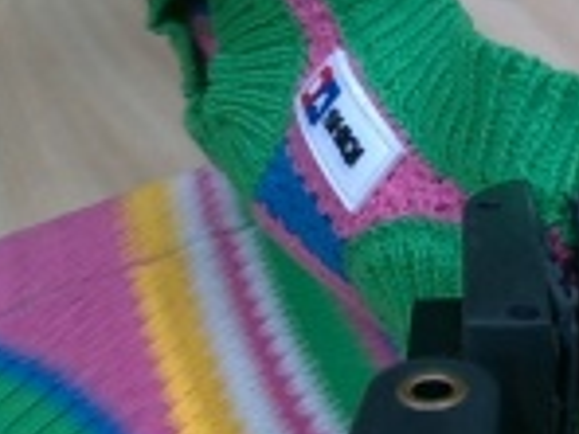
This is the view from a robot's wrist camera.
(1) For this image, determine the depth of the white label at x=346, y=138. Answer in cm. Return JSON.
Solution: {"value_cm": 15.9}
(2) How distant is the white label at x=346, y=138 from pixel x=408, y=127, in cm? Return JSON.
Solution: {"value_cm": 1.3}
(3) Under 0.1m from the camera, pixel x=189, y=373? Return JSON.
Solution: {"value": false}
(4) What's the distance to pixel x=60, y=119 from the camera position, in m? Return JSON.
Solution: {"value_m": 0.296}
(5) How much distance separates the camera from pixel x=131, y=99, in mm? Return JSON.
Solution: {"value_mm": 297}
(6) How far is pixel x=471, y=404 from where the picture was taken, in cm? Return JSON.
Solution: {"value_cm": 6.5}
